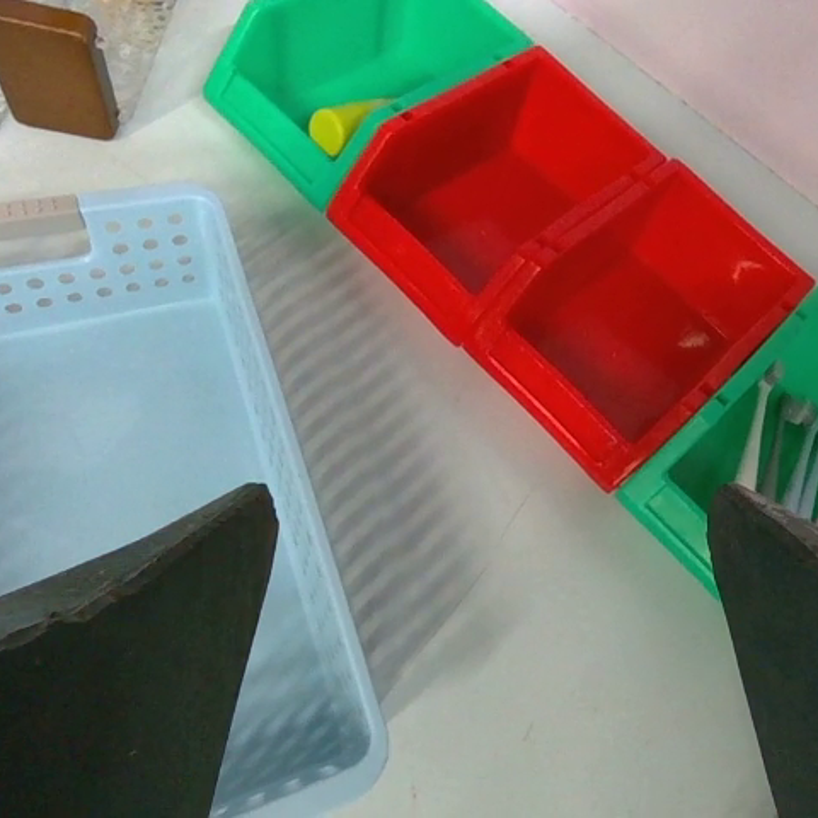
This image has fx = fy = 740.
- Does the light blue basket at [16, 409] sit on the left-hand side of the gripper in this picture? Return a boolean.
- True
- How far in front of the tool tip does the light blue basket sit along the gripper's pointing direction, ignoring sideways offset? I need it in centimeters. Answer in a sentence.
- Along where the gripper points, the separation between its tips and the light blue basket is 15.8 cm.
